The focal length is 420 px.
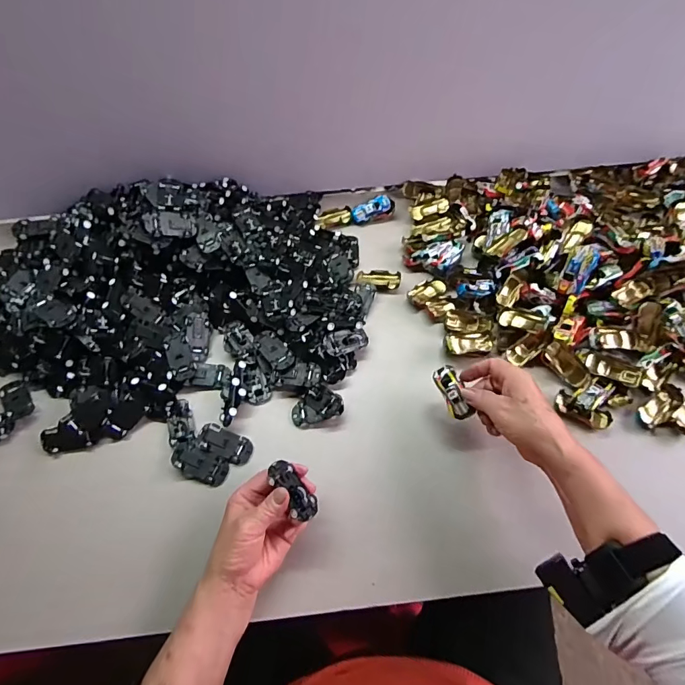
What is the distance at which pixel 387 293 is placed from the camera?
23.95 inches

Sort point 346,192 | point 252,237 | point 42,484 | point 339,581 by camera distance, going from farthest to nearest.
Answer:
point 346,192, point 252,237, point 42,484, point 339,581

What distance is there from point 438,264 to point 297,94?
39.4 cm

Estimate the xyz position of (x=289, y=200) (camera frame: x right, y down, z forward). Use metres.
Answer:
(-0.087, -0.231, 0.685)

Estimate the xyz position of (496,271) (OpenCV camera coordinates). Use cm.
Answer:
(21.2, -9.8, 58.0)

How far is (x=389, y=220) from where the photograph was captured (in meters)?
0.678

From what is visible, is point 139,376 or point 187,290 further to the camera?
point 187,290

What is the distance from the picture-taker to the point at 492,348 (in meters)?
0.546

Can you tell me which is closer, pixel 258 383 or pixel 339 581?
pixel 339 581

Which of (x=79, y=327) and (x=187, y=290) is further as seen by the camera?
(x=187, y=290)

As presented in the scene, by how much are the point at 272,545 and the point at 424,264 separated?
0.414 meters

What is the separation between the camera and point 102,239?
565 millimetres

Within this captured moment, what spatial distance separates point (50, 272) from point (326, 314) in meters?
0.362

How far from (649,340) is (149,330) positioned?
0.642 m

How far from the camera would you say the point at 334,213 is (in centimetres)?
67.6

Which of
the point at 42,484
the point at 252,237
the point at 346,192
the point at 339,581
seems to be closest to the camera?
the point at 339,581

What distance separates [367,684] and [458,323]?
41.8 centimetres

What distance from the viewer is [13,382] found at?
1.785 feet

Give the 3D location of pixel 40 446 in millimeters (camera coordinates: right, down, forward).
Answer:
(-360, 124, 503)

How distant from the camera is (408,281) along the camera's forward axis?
1.964ft

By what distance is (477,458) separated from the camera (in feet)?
1.626

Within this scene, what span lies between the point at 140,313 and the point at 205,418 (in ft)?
0.531

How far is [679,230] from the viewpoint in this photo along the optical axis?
59.0 cm
